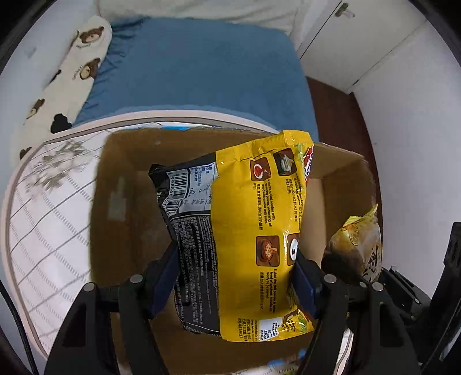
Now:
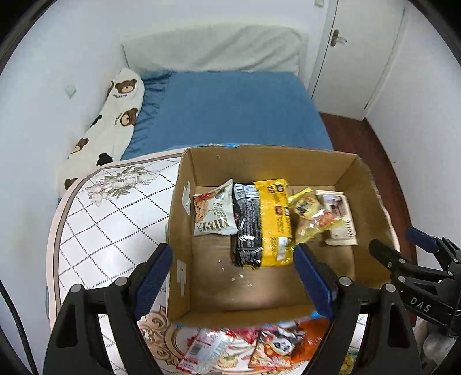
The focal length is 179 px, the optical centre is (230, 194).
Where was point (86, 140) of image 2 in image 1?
[43, 100]
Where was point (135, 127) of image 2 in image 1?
[95, 79]
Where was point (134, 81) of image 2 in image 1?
[101, 28]
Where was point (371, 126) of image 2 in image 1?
[358, 102]
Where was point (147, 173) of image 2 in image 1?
[83, 154]
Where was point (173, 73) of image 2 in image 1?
[147, 18]
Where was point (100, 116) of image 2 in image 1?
[59, 71]
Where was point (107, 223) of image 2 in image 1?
[44, 226]
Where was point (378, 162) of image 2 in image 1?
[358, 139]
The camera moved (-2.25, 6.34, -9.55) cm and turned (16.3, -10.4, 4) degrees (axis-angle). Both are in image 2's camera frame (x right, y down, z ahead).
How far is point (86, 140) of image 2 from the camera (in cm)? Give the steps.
In image 1: (43, 100)
Lens distortion: too large to triangulate
Depth by eye ~ 74.2 cm
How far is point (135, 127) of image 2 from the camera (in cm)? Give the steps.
In image 1: (95, 79)
Lens distortion: too large to triangulate
Depth by eye ~ 91.2 cm
